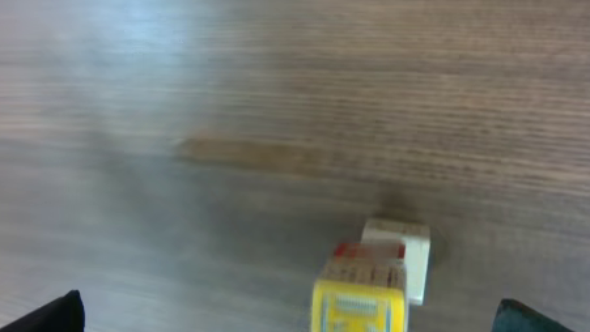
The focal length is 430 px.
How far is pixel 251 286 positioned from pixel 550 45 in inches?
7.63

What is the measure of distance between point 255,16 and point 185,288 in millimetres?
164

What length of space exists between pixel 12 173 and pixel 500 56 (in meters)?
0.31

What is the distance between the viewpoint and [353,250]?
178mm

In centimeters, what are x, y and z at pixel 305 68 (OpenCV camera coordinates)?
(0.5, -5.1, 22.3)

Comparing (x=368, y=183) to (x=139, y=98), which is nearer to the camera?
(x=368, y=183)

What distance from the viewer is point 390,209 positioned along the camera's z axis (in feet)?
0.71

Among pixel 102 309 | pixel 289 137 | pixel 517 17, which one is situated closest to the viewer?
pixel 517 17

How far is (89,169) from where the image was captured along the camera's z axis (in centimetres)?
26.7

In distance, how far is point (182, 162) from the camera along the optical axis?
24.8 cm

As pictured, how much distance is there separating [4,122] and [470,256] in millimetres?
303

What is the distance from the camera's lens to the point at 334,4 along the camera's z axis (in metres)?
0.22

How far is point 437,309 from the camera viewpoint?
0.708 ft

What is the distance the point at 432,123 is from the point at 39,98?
24.4cm

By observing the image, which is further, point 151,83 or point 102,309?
point 102,309

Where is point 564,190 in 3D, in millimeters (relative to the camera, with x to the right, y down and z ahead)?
(124, 11, 195)

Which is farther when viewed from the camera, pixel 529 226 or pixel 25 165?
pixel 25 165

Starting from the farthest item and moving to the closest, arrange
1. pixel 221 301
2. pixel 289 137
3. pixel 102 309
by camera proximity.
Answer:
pixel 102 309
pixel 221 301
pixel 289 137

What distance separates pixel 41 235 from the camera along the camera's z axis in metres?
0.28

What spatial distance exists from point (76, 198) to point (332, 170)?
17.0 centimetres

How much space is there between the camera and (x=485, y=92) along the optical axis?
201 mm

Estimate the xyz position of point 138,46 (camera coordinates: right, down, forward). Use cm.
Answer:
(-9.3, -7.1, 25.0)

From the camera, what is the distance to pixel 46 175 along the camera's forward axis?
10.92 inches
